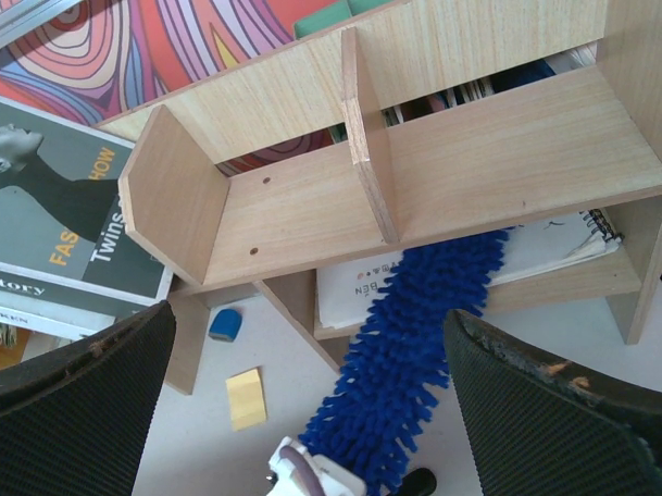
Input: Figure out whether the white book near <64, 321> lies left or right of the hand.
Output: left
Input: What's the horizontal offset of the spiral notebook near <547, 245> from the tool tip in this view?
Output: 220 millimeters right
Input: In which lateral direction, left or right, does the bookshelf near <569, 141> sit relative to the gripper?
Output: right
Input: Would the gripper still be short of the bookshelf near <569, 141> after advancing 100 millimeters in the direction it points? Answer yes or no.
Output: yes
